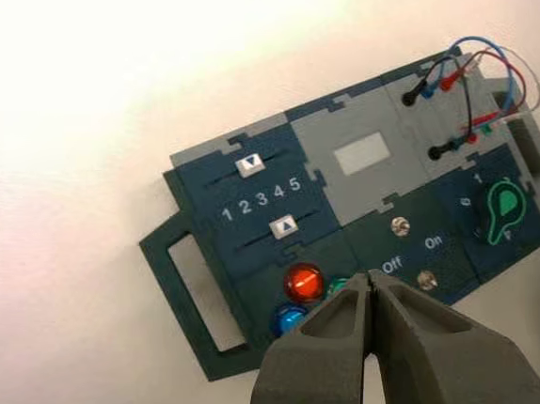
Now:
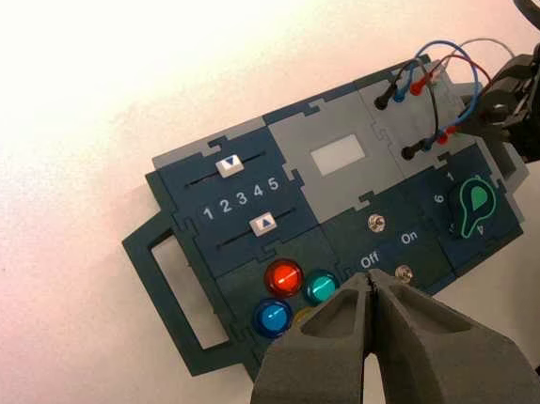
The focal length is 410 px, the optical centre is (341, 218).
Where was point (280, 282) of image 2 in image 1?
[300, 286]
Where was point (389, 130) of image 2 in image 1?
[416, 128]
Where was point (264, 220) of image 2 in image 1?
[285, 223]
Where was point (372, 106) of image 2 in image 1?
[399, 102]
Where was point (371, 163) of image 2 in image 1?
[396, 162]
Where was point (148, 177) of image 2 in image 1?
[165, 175]
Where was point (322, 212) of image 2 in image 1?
[344, 215]
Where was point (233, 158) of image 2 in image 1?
[254, 157]
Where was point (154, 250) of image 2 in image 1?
[172, 251]
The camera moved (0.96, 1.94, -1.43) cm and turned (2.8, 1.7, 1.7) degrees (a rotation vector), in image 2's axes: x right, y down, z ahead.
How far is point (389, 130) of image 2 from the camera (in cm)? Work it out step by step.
Same point in image 1: (416, 128)
Lens distortion: small
With the camera's turn undone = (416, 128) rotated by (-2.8, -1.7, -1.7) degrees = (400, 147)
Shift in y = 147 - 130 = 17 px
Pixels from centre = 147 - 218 = -71 px
Depth = (focal length * move down - pixels from centre * move ahead) / shift = (410 * 1.94 - (-71) * (-1.43)) / 17 = (795.4 - 101.53) / 17 = 693.87 / 17 = 40.8 cm
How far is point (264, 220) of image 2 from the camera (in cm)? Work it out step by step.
Same point in image 1: (285, 223)
Lens distortion: small
With the camera's turn undone = (285, 223) rotated by (-2.8, -1.7, -1.7) degrees = (273, 245)
Shift in y = 245 - 220 = 25 px
Pixels from centre = 245 - 218 = 27 px
Depth = (focal length * move down - pixels from centre * move ahead) / shift = (410 * 1.94 - 27 * (-1.43)) / 25 = (795.4 - (-38.61)) / 25 = 834.01 / 25 = 33.4 cm
